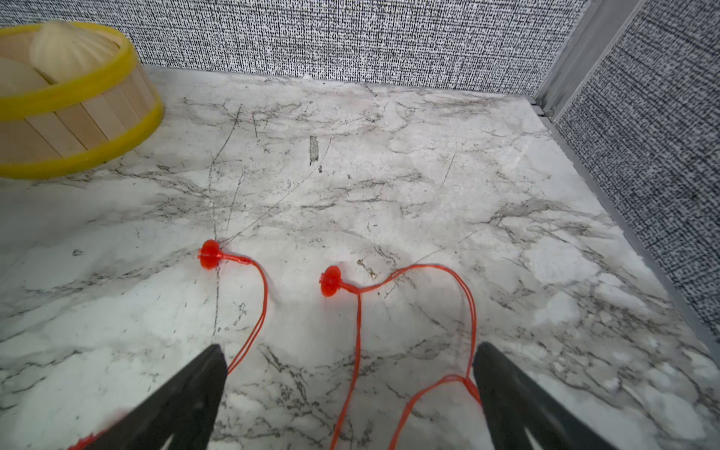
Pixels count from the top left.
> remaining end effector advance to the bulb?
2.9 inches
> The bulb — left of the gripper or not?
yes
